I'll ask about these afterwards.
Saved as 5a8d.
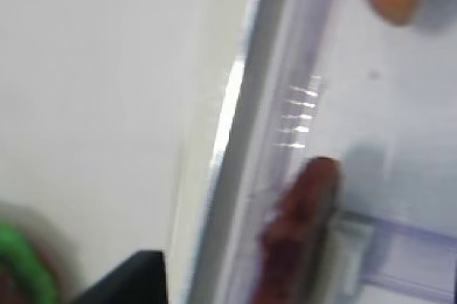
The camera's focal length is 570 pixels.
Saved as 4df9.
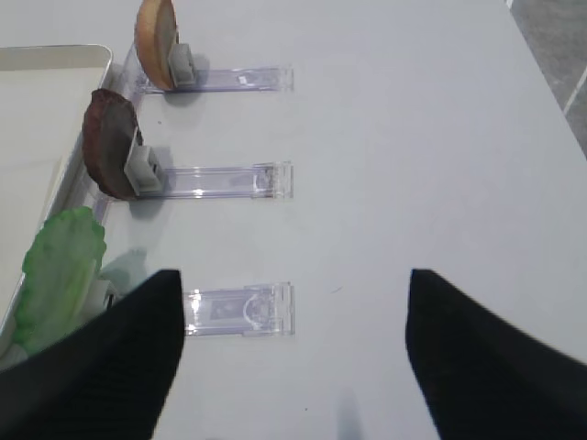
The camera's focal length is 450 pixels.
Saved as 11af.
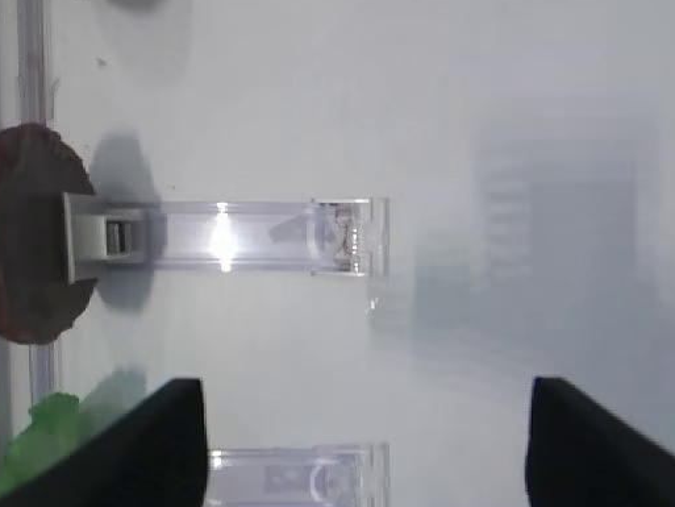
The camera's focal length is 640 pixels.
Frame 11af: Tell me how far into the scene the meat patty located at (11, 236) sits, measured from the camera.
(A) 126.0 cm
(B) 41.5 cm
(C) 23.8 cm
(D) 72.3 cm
(C)
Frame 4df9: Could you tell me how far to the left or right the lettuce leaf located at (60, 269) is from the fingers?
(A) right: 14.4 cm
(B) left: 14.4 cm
(B)
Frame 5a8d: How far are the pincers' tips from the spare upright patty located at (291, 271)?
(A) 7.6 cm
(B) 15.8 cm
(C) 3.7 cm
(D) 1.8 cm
(A)
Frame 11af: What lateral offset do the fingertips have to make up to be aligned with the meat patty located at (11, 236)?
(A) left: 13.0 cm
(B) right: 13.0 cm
(A)
